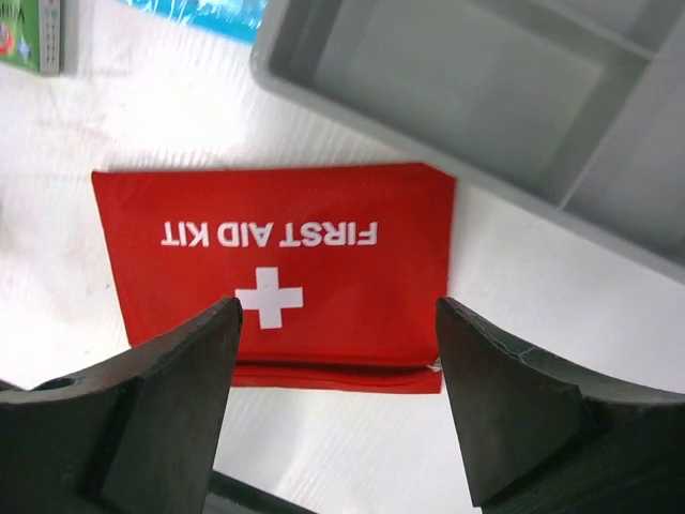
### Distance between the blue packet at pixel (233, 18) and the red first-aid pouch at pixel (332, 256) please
4.9 inches

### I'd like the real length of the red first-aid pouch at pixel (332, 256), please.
7.3 inches

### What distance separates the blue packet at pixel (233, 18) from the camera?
7.7 inches

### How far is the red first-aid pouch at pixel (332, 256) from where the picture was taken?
8.8 inches

